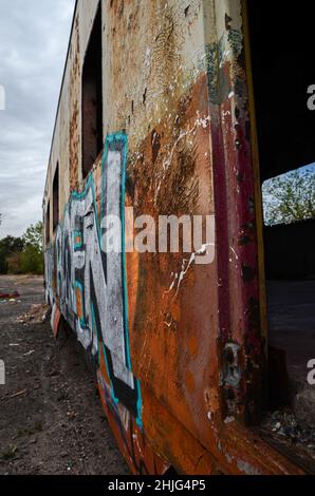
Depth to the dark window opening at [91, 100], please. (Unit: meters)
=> Estimated at 2.318 meters.
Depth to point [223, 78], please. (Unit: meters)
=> Estimated at 0.978 meters.
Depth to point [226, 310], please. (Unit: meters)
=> Estimated at 0.954 meters.
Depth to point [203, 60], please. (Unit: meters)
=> Estimated at 1.003 meters.
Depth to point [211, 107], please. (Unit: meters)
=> Estimated at 0.984 meters.
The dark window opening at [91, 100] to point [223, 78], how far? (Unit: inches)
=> Looks like 59.6 inches.
